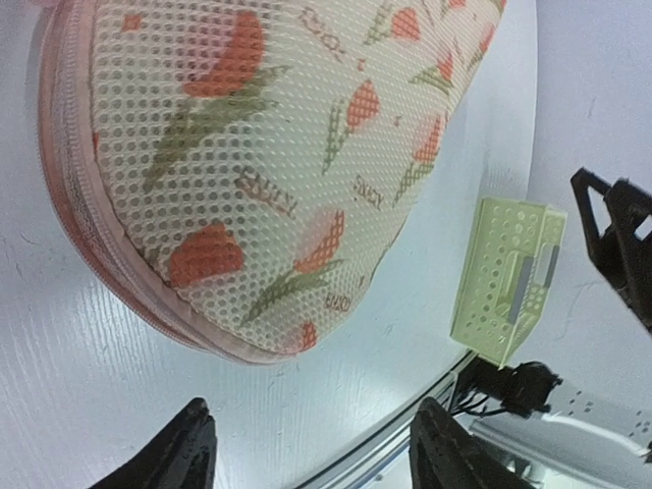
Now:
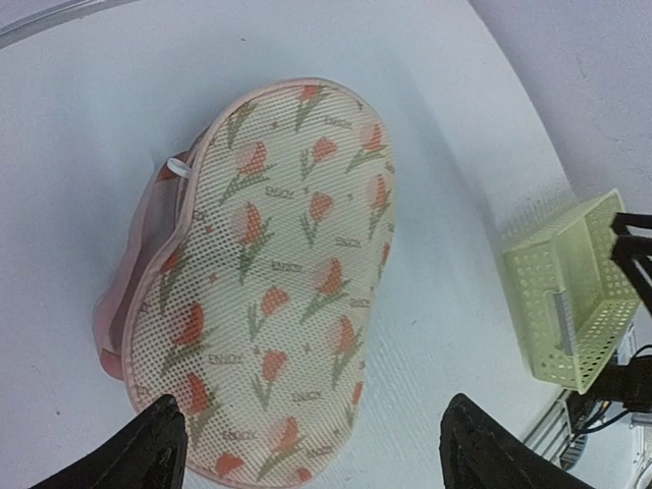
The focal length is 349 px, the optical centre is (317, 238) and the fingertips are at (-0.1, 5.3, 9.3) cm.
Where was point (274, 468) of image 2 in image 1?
[280, 303]
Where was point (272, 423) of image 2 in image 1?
[320, 205]
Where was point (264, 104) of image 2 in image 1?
out of view
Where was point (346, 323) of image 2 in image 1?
[437, 128]
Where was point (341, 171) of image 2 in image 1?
out of view
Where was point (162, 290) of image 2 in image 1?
out of view
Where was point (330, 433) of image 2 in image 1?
[358, 278]
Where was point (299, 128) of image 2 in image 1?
out of view
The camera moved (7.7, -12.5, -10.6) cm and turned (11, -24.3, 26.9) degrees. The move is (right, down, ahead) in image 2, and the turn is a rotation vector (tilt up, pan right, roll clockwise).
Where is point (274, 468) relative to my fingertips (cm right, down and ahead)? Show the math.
In image 1: (280, 303)
Lens distortion: large, but it mostly cancels out here
With the camera's turn undone = (280, 303) rotated by (-11, 24.3, -26.9) degrees = (486, 355)
Disparity in x = 486 - 274 = 212 px
Pixels from centre = 486 - 317 = 169 px
Depth = (focal length * move right - pixels from centre * move ahead) / disparity = (349 * 7.7 - 169 * (-10.6)) / 212 = (2687.3 - (-1791.4)) / 212 = 4478.7 / 212 = 21.1 cm
Right of the camera ~ -3.1 cm
Down from the camera ~ 16.4 cm
Offset = (right, down, depth) - fingertips = (-3.1, 16.4, 21.1) - (-0.1, 5.3, 9.3) = (-3.0, 11.1, 11.8) cm
Would the fingertips close on that exact spot? no
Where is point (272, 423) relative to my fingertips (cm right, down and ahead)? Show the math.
In image 1: (320, 205)
Lens distortion: large, but it mostly cancels out here
With the camera's turn undone = (320, 205) rotated by (-11, 24.3, -26.9) degrees = (472, 236)
Disparity in x = 472 - 272 = 200 px
Pixels from centre = 472 - 317 = 155 px
Depth = (focal length * move right - pixels from centre * move ahead) / disparity = (349 * 7.7 - 155 * (-10.6)) / 200 = (2687.3 - (-1643)) / 200 = 4330.3 / 200 = 21.7 cm
Right of the camera ~ -3.1 cm
Down from the camera ~ 12.8 cm
Offset = (right, down, depth) - fingertips = (-3.1, 12.8, 21.7) - (-0.1, 5.3, 9.3) = (-3.0, 7.5, 12.4) cm
Would the fingertips close on that exact spot? no
